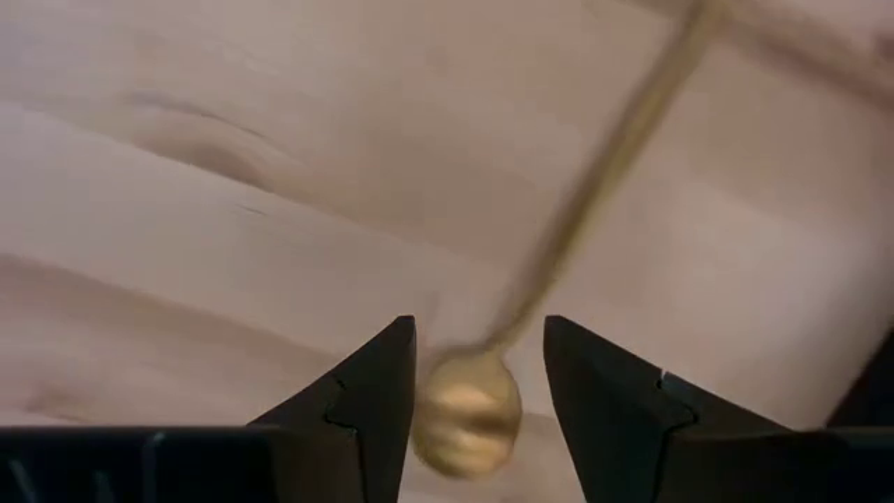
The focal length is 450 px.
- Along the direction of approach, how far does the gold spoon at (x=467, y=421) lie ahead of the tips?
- Approx. 2.5 centimetres
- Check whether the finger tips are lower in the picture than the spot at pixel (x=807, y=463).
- No
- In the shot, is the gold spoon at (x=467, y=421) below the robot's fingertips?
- Yes
